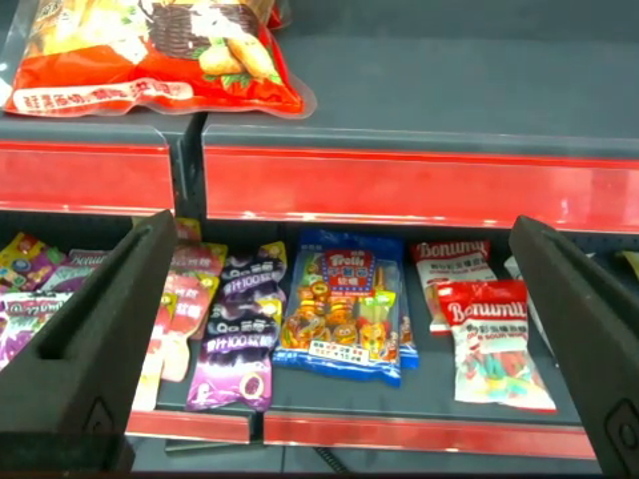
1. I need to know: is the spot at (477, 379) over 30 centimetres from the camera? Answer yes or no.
yes
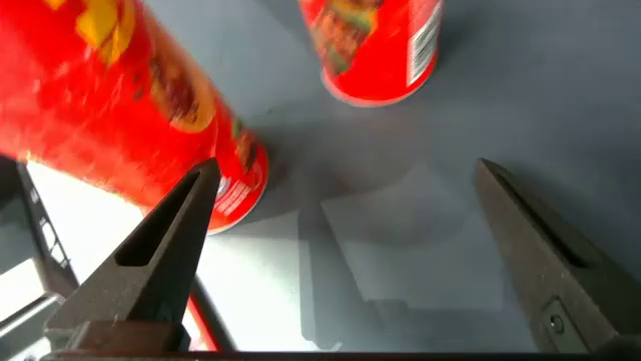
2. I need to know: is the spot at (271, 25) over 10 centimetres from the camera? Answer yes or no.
yes
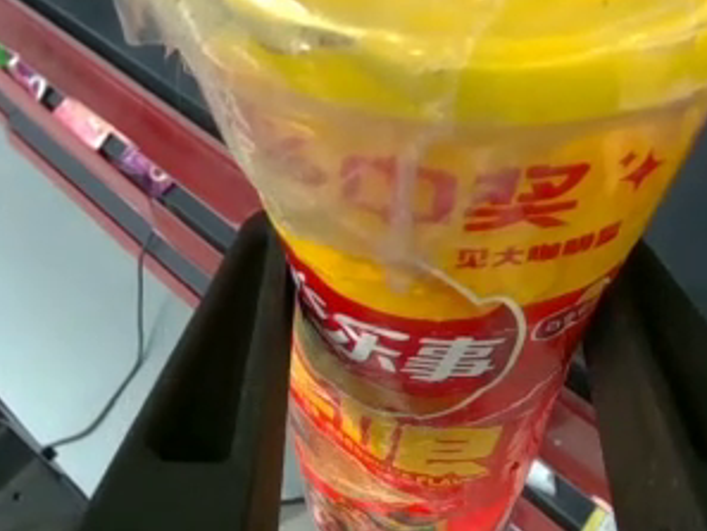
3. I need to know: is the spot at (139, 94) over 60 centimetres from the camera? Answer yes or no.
no
